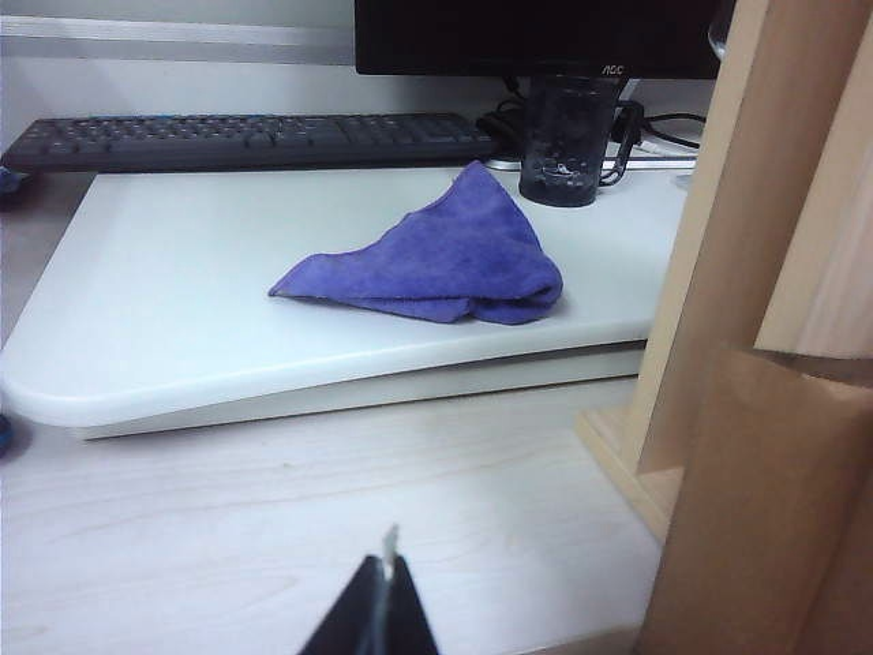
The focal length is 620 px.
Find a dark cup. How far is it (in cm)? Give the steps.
Pixel: (558, 138)
Edge pixels: (557, 207), (573, 81)
Span in the image = √((573 - 557)² + (207 - 81)²) = 127 px
Physical span ≈ 10.3 cm
Distance = focal length · physical span / span in the image = 620 · 10.3 / 127 = 50.3 cm
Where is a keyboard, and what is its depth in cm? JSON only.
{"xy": [246, 138], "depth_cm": 59.0}
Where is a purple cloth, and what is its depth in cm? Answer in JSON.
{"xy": [437, 259], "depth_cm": 36.7}
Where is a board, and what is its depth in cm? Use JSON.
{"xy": [709, 274], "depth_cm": 27.4}
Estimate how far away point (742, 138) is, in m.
0.243
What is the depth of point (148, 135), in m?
0.586
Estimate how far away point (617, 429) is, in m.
0.358
